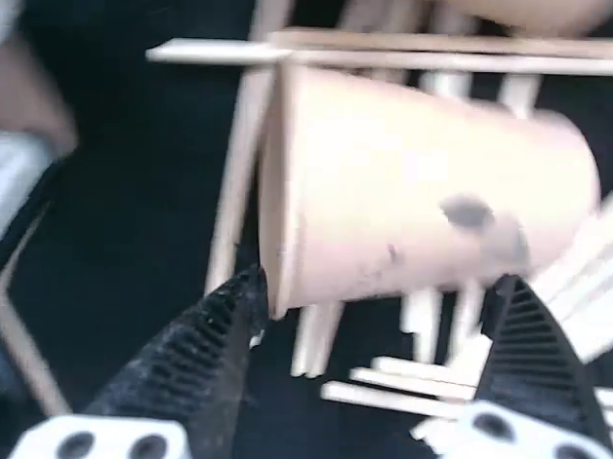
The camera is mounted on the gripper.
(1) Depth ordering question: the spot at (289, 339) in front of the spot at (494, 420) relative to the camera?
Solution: nope
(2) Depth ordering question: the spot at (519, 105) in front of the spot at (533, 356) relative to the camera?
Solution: nope
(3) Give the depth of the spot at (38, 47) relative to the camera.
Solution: About 6.6 inches.
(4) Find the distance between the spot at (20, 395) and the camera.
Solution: I'd say 7.2 inches.
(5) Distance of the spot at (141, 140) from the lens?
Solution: 6.8 inches.
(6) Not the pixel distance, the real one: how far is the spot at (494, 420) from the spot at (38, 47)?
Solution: Roughly 7.6 inches.
